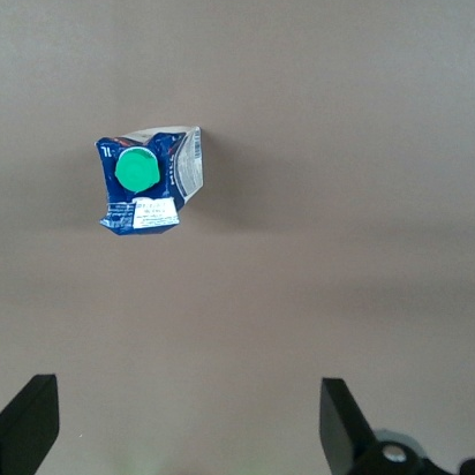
In the real world, how wide is the green cap?
Roughly 3.4 cm
